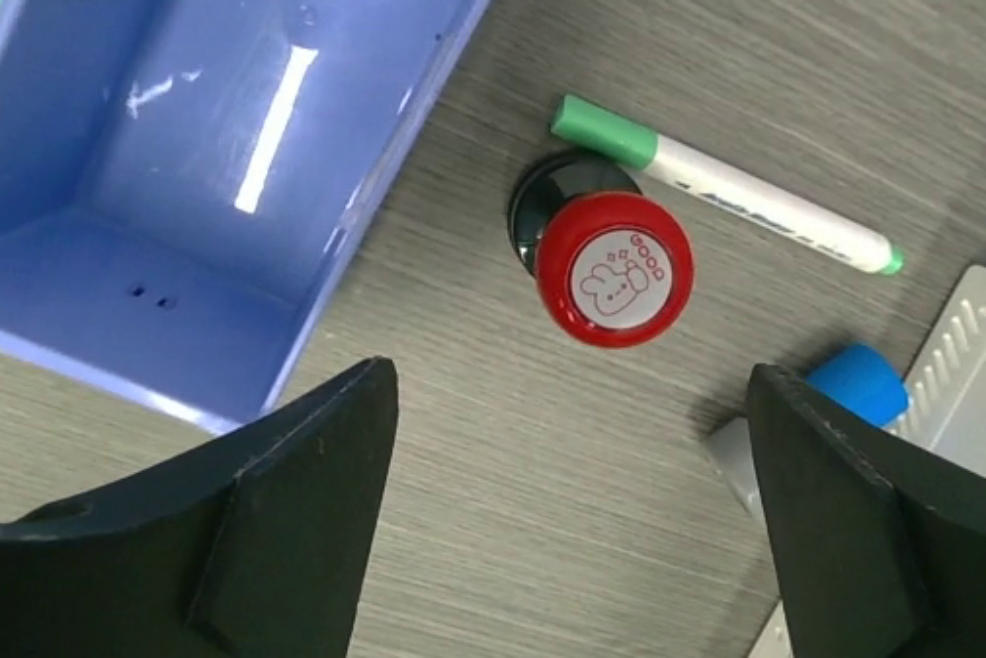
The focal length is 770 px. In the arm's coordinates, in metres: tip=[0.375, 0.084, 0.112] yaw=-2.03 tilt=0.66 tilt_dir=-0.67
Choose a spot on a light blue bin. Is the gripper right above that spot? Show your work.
Light blue bin: at (225, 40)
Spot straight below the gripper: (525, 271)
Error right in the image ~ -0.082 m
Error up in the image ~ 0.068 m
Image right, in the arm's axes = (cos(yaw), sin(yaw)) = (cos(-2.03), sin(-2.03)) = (-0.443, -0.896)
Image up, in the arm's axes = (-sin(yaw), cos(yaw)) = (0.896, -0.443)
Move = error right * image right + error up * image up = -0.082 * (-0.443, -0.896) + 0.068 * (0.896, -0.443) = (0.097, 0.043) m
Target = tip + move = (0.375, 0.084) + (0.097, 0.043) = (0.472, 0.127) m
Length of the move = sqrt(0.097**2 + 0.043**2) = 0.106 m
Lined up (within 0.02 m)? 0.106 >= 0.02, so no
